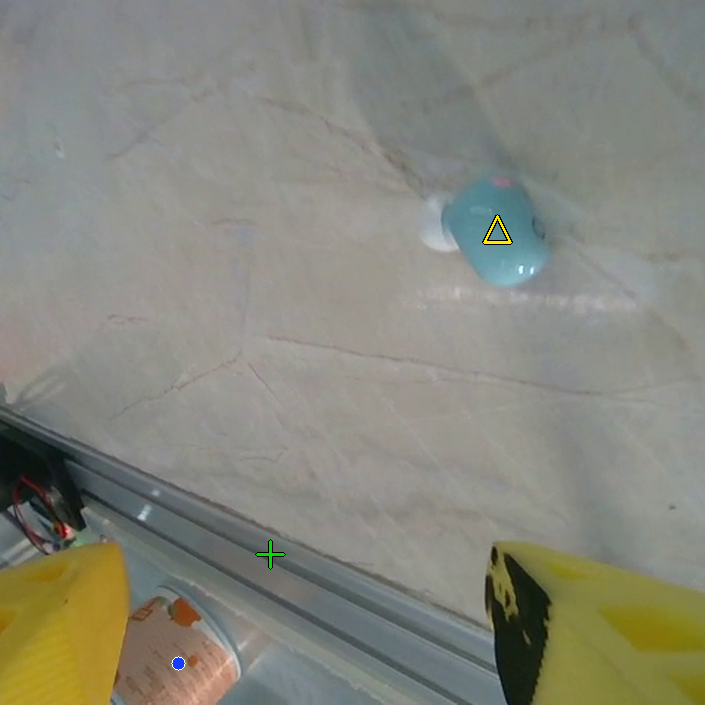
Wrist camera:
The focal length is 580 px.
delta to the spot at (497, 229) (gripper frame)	right: 35 mm / up: 46 mm / forward: 38 mm
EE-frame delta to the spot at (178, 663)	left: 66 mm / down: 216 mm / forward: 137 mm
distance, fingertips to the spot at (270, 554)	170 mm
